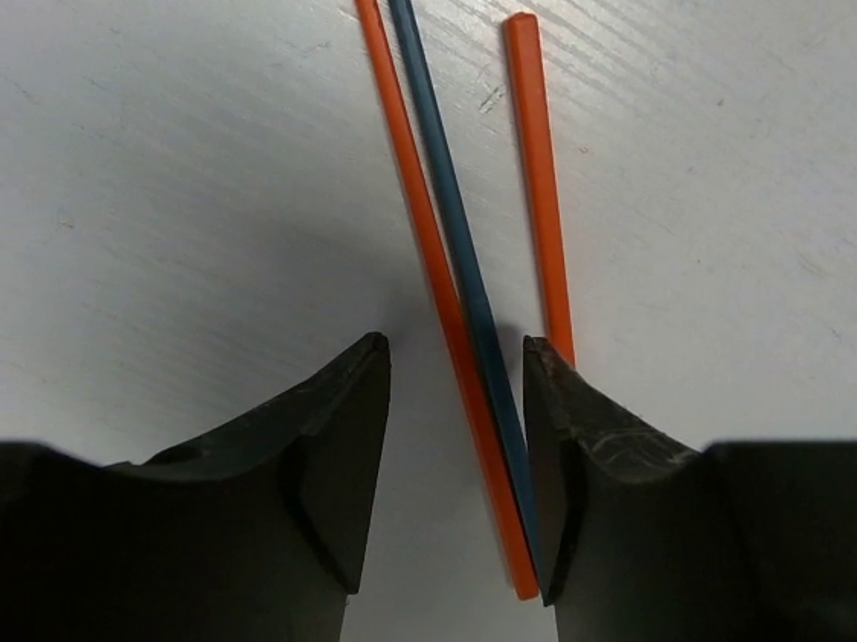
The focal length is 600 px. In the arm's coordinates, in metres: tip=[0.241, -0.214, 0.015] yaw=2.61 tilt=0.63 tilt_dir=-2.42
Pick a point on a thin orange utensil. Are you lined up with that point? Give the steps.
Thin orange utensil: at (417, 195)
Going straight down, the gripper lands at: (449, 341)
Offset right in the image ≈ -0.007 m
Offset up in the image ≈ 0.038 m
Image right, in the arm's axes = (cos(yaw), sin(yaw)) = (cos(2.61), sin(2.61)) = (-0.862, 0.507)
Image up, in the arm's axes = (-sin(yaw), cos(yaw)) = (-0.507, -0.862)
Move = offset right * image right + offset up * image up = -0.007 * (-0.862, 0.507) + 0.038 * (-0.507, -0.862) = (-0.013, -0.036) m
Target = tip + move = (0.241, -0.214) + (-0.013, -0.036) = (0.228, -0.250) m
Length of the move = sqrt((-0.013)^2 + (-0.036)^2) = 0.038 m
Lined up (within 0.02 m)? 0.038 >= 0.02, so no
